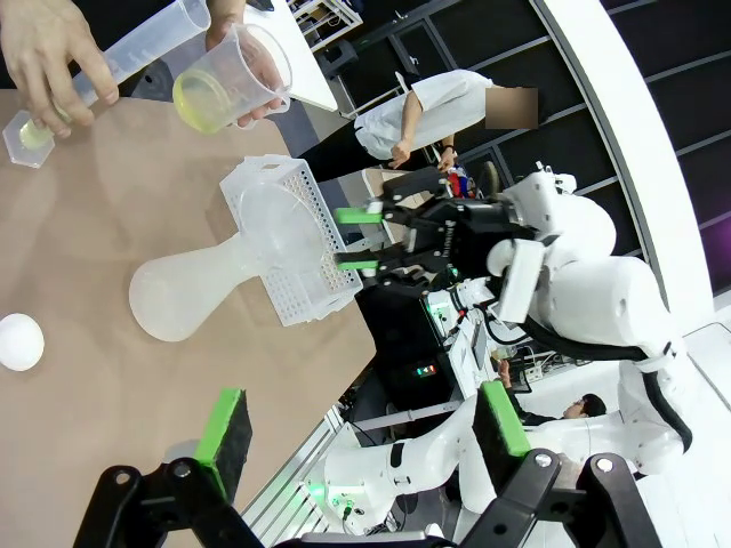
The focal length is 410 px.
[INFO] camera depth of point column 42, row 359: 0.30 m
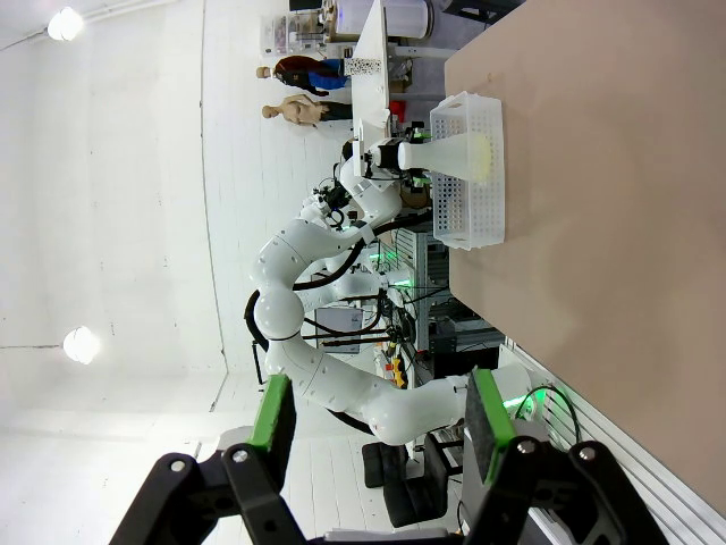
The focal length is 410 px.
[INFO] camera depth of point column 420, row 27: 3.13 m
